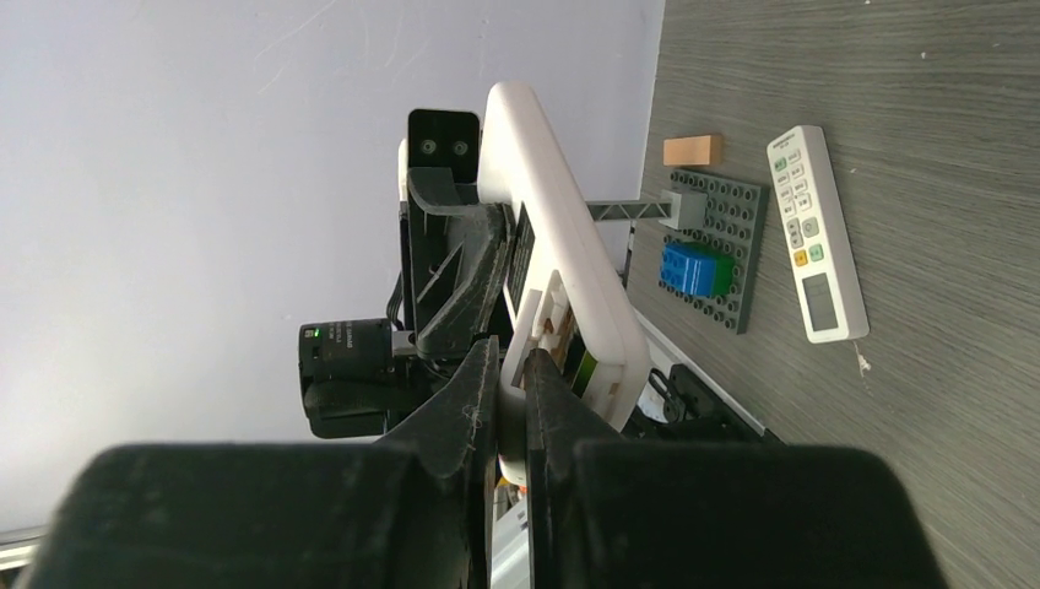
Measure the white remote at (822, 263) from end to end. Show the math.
True span ≈ 14.9 cm
Edge pixels: (791, 129), (840, 341)
Span in the image = √((840 − 791)² + (341 − 129)²) = 218 px
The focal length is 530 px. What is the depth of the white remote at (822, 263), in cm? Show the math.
Depth = focal length × true span / span in the image = 530 × 14.9 / 218 = 36.2 cm
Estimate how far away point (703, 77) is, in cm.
48.2
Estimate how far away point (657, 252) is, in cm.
58.6
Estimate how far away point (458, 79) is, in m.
0.58
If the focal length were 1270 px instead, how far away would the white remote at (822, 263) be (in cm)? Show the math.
Depth = focal length × true span / span in the image = 1270 × 14.9 / 218 = 86.8 cm
